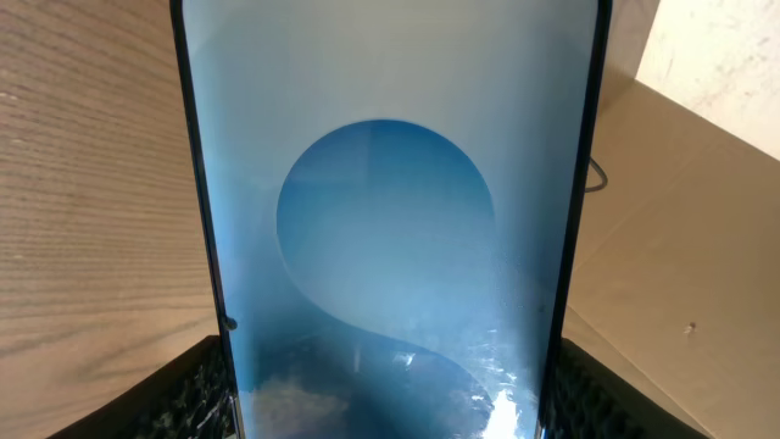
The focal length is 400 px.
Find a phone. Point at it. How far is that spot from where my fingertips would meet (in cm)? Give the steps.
Where the fingertips would meet: at (388, 360), depth ≈ 9.5 cm
Phone: at (391, 116), depth ≈ 7.2 cm
Ahead = object depth - fingertip depth = 7.2 - 9.5 = -2.3 cm
Right of the fingertips ≈ 0.1 cm
Down from the fingertips ≈ -5.2 cm
Total distance = √(ahead² + right² + down²) = √((-2.3)² + 0.1² + (-5.2)²) = 5.7 cm
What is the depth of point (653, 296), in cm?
69.8
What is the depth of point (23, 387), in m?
0.22
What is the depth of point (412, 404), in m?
0.09
